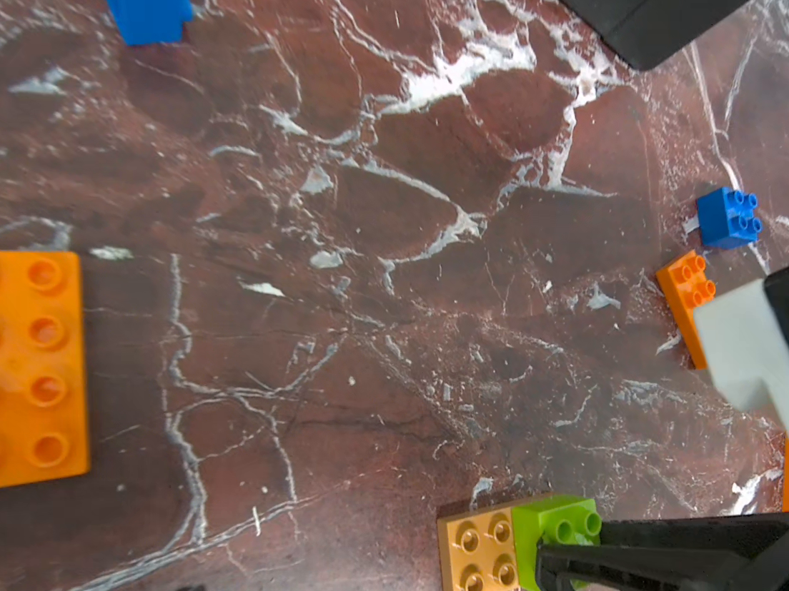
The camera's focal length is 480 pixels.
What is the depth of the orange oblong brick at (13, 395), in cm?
13.0
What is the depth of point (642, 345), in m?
0.283
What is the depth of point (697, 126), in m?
0.349
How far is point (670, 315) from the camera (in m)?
0.299
